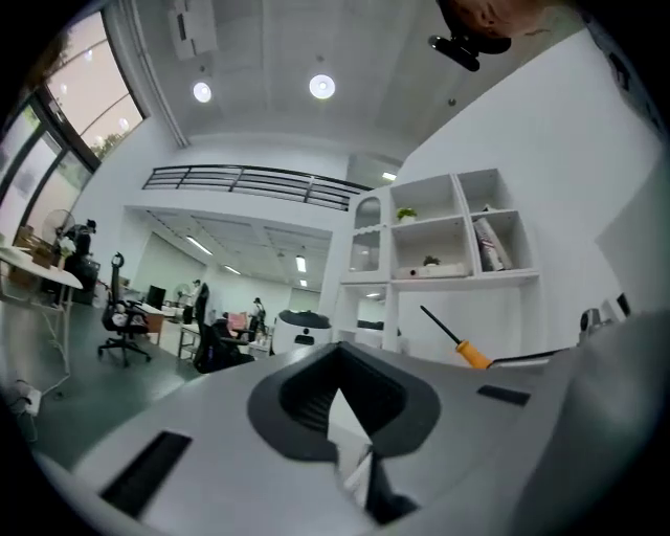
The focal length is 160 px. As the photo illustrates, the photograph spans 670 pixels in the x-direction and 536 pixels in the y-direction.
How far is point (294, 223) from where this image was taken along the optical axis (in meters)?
2.541

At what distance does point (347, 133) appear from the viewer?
3461mm

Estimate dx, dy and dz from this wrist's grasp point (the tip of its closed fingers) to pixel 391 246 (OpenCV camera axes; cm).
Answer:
(28.7, -15.4, 72.1)

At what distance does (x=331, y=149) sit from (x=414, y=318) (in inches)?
177.50

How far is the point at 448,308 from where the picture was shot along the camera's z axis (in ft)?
3.776

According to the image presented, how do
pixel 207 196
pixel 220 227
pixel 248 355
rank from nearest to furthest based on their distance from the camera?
1. pixel 248 355
2. pixel 207 196
3. pixel 220 227

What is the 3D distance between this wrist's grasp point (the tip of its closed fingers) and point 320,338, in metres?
1.315

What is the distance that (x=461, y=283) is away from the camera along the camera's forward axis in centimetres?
62.1

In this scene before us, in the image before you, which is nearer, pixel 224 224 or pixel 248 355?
pixel 248 355

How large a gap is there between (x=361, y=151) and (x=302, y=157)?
1.664m

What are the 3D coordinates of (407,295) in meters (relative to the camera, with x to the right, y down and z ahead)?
(0.843, 0.367, 1.768)

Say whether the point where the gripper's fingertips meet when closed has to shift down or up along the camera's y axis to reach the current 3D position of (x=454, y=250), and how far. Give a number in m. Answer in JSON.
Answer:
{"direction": "up", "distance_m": 0.140}

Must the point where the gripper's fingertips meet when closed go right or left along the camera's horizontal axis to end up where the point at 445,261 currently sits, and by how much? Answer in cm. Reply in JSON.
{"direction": "right", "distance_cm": 65.0}

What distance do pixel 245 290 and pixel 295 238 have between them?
11.443 ft

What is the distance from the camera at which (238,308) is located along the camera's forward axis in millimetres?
5126

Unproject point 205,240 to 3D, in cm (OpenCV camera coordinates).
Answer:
(-382.9, -72.4, 379.9)

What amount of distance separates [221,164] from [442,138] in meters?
4.269

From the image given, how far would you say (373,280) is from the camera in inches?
32.08

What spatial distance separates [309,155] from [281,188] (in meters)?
1.479

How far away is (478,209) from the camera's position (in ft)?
2.651

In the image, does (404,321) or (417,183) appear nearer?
(417,183)

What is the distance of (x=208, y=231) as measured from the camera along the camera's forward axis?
361.6cm

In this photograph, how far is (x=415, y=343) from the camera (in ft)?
4.698

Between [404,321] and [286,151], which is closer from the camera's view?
[404,321]

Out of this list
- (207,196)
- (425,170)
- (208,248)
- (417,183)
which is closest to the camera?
(417,183)

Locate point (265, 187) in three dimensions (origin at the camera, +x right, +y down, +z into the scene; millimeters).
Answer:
(-1451, -1567, 2854)

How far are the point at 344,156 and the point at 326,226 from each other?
2.661 meters
